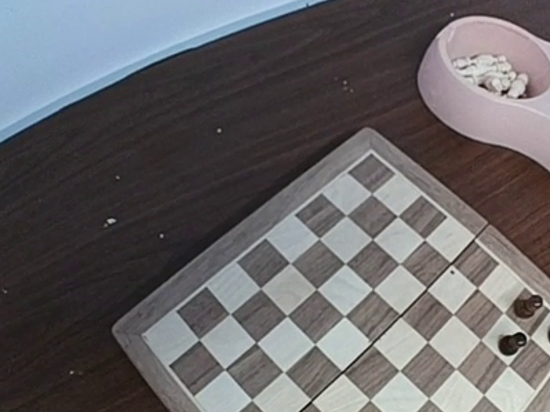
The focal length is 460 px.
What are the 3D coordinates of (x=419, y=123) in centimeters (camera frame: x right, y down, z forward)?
(14.6, -8.5, 45.2)

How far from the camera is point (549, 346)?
0.307 metres

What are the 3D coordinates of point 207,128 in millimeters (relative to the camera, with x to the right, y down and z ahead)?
(-69, -78, 465)

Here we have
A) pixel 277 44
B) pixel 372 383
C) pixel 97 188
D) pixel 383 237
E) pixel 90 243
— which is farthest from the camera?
pixel 277 44

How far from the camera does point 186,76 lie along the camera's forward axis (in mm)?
506

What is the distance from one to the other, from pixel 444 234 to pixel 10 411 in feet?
1.326

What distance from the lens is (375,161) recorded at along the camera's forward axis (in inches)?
15.81

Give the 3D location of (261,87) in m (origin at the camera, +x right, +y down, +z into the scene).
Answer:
(-0.016, -0.127, 0.489)

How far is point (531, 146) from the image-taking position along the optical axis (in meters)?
0.414

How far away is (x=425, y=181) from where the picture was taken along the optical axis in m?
0.388

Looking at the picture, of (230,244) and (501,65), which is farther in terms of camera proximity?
(501,65)

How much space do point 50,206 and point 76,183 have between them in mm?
35

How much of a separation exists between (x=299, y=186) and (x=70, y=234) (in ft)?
0.729

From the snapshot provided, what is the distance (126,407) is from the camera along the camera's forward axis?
33.5 cm

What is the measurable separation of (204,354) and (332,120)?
26.0cm

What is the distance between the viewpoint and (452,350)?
0.315 meters

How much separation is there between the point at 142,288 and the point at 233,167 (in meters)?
0.141

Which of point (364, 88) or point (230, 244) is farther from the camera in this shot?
point (364, 88)

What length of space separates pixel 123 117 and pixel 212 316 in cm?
25.5

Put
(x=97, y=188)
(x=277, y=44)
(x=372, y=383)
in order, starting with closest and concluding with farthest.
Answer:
1. (x=372, y=383)
2. (x=97, y=188)
3. (x=277, y=44)

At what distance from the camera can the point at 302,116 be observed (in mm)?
465

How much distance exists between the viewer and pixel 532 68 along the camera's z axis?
44.8 cm

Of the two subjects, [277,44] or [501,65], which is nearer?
[501,65]
